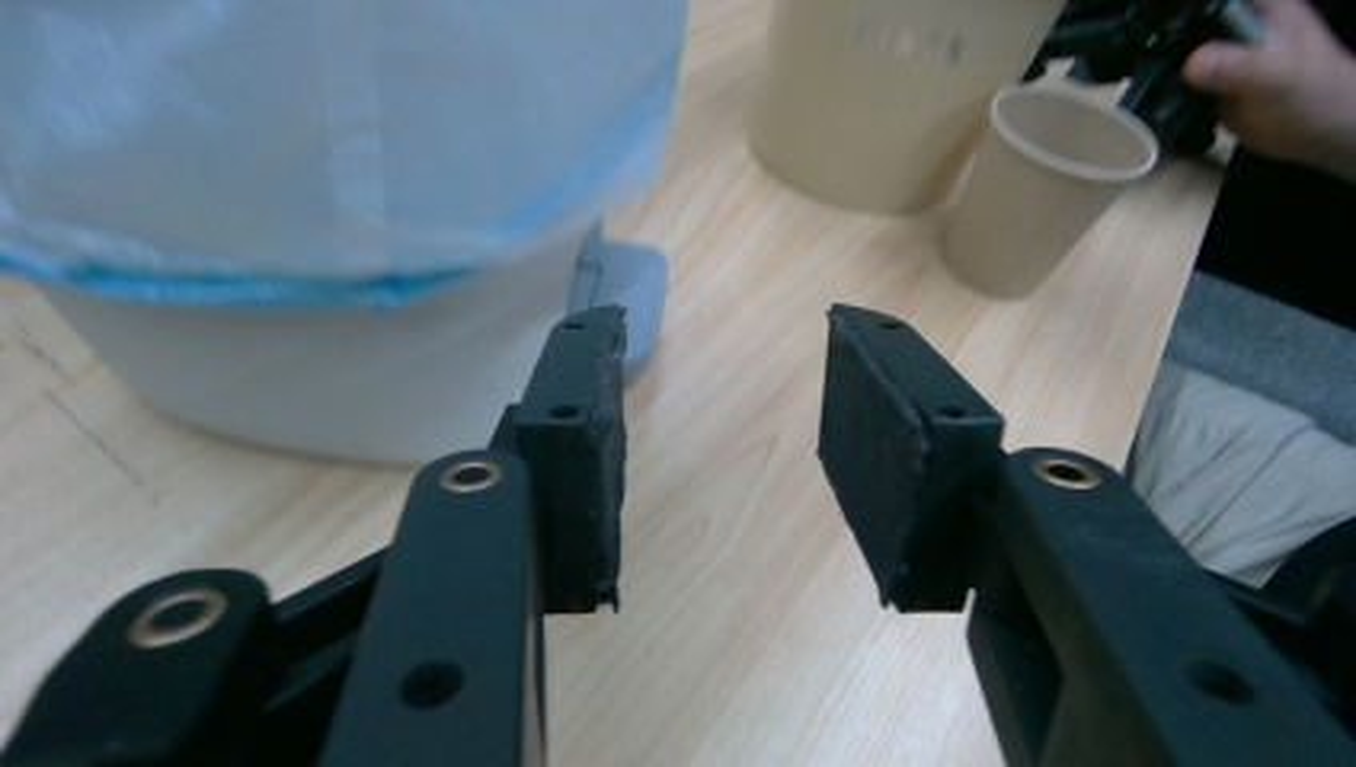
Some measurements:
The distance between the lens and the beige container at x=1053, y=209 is 0.308 m.
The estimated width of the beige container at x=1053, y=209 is 0.062 m.
